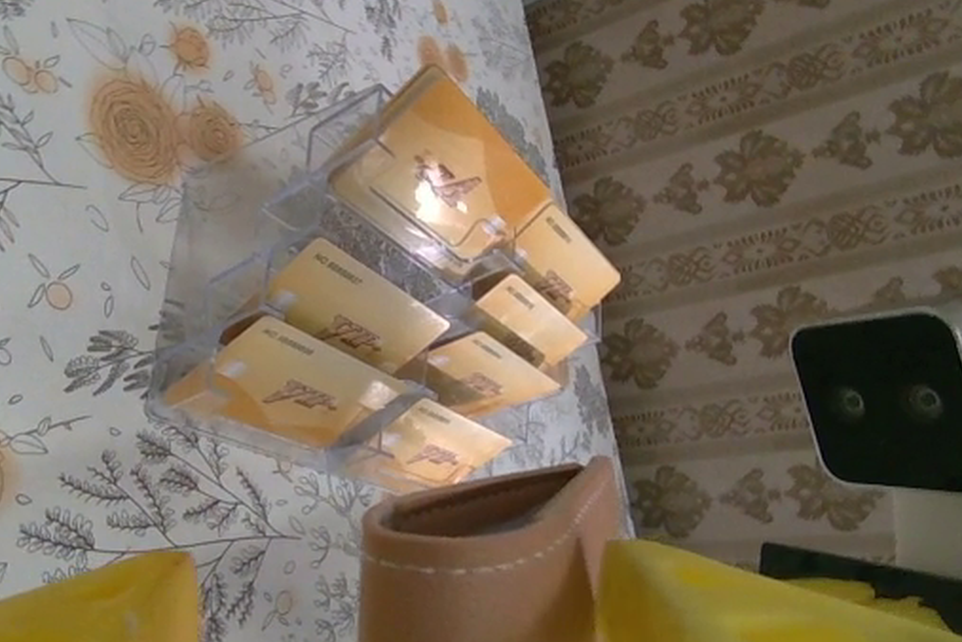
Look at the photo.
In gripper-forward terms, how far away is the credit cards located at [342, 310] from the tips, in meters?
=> Around 0.179 meters to go.
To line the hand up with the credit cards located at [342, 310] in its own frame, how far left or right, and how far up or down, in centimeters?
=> Move the gripper 1.9 centimeters left and 4.8 centimeters down.
